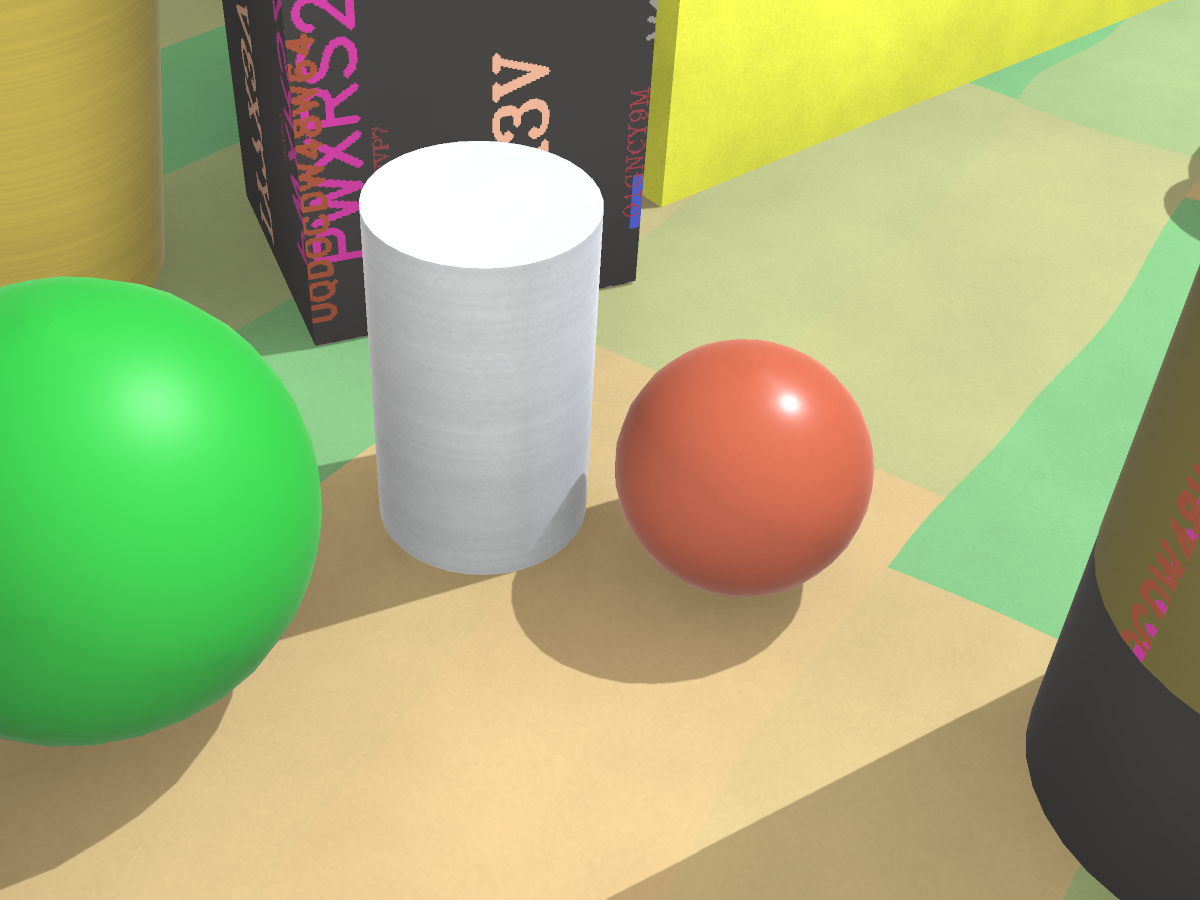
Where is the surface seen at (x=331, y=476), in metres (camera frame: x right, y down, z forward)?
(-0.049, 0.005, 0.266)

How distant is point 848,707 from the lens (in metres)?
0.230

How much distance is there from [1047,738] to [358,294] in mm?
157

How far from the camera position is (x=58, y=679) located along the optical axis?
0.182 m

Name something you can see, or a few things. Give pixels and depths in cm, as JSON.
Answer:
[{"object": "cylinder", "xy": [481, 350], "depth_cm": 21.7}]

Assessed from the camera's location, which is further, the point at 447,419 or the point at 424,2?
the point at 424,2

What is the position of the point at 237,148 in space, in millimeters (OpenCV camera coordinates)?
(-89, -74, 355)

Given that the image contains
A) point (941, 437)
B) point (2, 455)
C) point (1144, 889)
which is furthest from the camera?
point (941, 437)

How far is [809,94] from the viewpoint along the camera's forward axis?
35.8 centimetres

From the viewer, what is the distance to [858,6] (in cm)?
35.2

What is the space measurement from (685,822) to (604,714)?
23mm

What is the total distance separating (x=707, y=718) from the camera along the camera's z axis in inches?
8.94

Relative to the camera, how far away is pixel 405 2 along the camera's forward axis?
0.840ft

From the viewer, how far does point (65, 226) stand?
10.90 inches

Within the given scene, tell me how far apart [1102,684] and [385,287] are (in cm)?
11.7

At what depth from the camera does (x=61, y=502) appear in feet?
0.577

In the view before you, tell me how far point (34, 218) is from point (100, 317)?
0.096 meters

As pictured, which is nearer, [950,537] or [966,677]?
[966,677]
